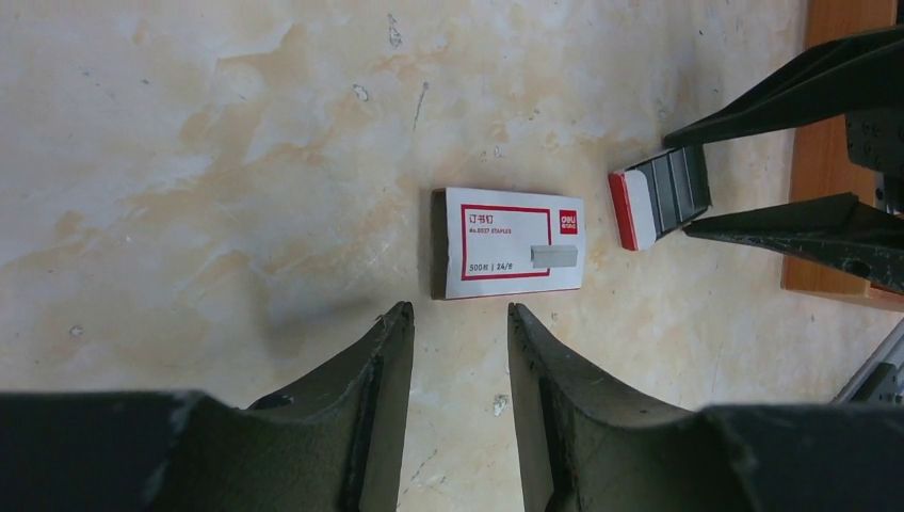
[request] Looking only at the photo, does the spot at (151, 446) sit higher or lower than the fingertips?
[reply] lower
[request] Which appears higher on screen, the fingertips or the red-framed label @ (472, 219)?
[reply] the red-framed label @ (472, 219)
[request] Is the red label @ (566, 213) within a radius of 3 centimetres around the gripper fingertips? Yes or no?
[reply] no
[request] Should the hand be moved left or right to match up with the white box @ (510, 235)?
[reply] right
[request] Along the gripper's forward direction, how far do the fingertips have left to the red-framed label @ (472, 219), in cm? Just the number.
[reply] 3.3
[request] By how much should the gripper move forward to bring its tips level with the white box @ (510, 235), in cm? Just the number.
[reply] 3.5
